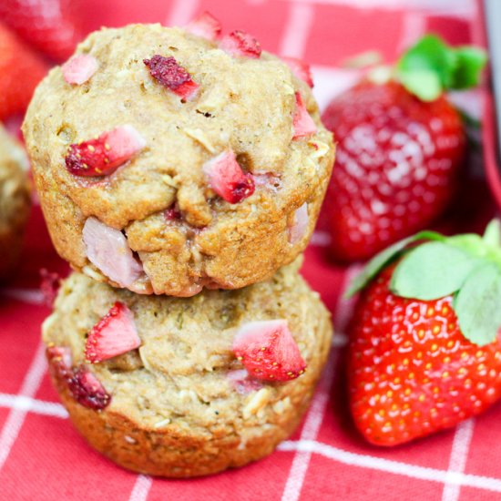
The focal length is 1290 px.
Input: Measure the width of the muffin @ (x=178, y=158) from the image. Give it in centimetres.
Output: 5.8 centimetres
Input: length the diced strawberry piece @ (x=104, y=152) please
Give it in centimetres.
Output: 1.5 centimetres
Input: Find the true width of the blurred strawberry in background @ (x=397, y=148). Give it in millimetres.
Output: 38 millimetres
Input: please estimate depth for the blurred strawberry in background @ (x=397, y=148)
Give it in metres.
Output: 0.335 metres
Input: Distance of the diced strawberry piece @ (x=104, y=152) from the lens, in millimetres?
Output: 236 millimetres
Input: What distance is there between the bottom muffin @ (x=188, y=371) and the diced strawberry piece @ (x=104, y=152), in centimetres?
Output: 5.3 centimetres
